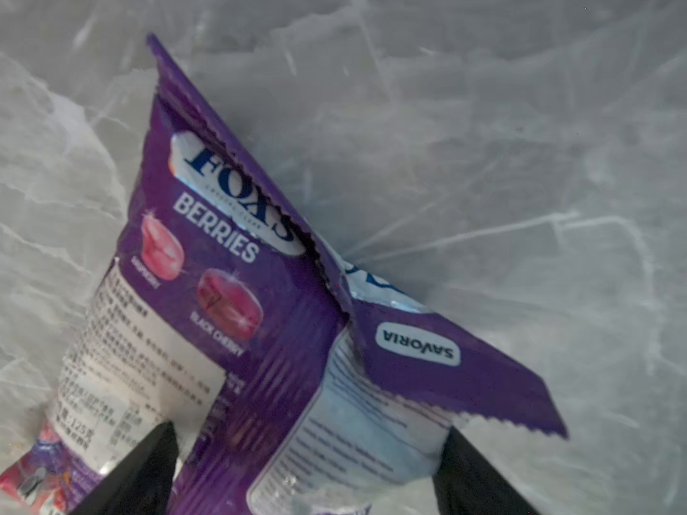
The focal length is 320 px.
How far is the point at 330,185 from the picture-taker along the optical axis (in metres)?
0.11

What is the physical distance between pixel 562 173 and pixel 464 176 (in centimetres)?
3.3

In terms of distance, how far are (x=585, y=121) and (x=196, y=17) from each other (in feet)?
0.43

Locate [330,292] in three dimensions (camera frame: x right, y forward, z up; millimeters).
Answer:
(-4, 88, -9)

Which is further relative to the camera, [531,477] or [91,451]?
[531,477]

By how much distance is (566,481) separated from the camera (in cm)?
14.5

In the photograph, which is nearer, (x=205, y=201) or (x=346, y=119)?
(x=205, y=201)

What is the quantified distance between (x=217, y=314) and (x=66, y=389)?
0.05 metres

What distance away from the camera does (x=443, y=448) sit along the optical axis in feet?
0.29

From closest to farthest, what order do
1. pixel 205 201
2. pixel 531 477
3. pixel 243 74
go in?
pixel 205 201
pixel 243 74
pixel 531 477

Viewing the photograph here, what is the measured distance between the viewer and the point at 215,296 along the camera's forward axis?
78 mm

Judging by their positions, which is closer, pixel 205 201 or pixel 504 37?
pixel 205 201

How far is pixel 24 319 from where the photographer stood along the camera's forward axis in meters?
0.11

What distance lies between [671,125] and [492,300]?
0.247 feet

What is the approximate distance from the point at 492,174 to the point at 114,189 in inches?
5.18

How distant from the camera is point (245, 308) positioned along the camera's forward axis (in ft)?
0.26

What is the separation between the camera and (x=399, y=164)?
0.370 ft

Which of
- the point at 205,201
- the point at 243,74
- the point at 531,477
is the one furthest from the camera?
the point at 531,477

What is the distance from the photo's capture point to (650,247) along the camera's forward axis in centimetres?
12.7

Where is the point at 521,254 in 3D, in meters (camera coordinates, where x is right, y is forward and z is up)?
(0.062, 0.124, 0.001)

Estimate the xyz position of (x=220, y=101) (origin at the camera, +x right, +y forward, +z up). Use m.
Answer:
(-0.041, 0.102, 0.049)

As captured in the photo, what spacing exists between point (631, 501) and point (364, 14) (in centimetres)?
20.5

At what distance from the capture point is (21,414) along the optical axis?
11.7cm
